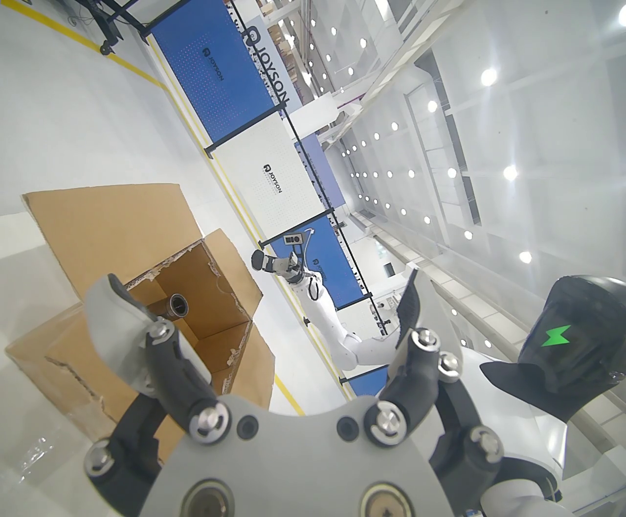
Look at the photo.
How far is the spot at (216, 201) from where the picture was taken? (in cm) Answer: 270.4 cm.
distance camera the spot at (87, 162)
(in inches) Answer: 48.7 in.
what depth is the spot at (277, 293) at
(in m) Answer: 3.319 m.
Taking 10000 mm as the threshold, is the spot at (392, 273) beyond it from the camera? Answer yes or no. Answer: No.
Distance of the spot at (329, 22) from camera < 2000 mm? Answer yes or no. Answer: No.
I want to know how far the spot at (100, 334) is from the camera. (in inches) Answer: 3.0 in.
